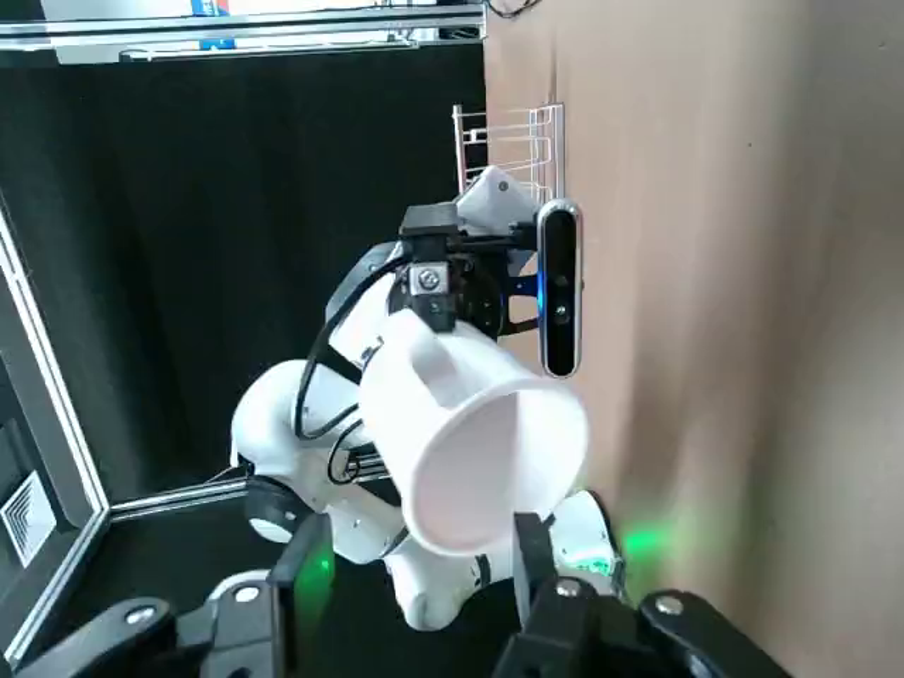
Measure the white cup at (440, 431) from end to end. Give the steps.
Actual size: about 14.4 cm
Endpoints: (362, 382), (555, 504)
Size in the image = sqrt((555 - 362)^2 + (504 - 382)^2) = 228 px
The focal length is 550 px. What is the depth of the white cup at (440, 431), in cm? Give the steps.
Depth = focal length * actual size / size in the image = 550 * 14.4 / 228 = 34.7 cm
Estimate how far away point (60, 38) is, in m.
1.229
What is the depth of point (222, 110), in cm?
130.0
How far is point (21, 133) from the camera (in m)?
1.223
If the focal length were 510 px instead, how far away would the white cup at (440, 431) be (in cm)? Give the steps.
Depth = focal length * actual size / size in the image = 510 * 14.4 / 228 = 32.2 cm
